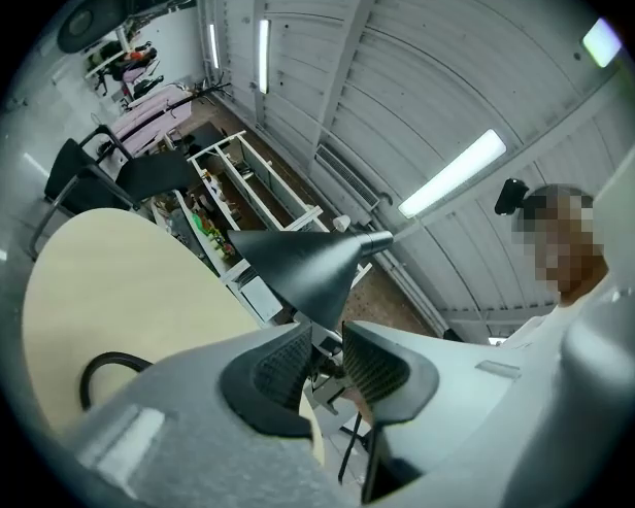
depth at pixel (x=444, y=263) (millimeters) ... 1886
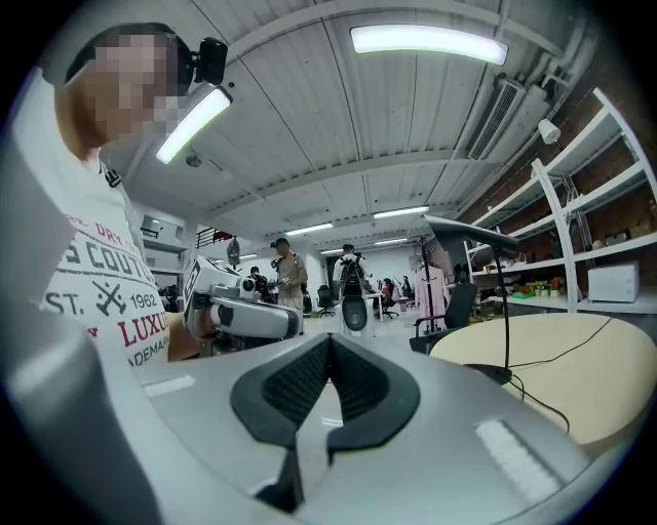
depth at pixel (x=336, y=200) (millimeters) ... 3212
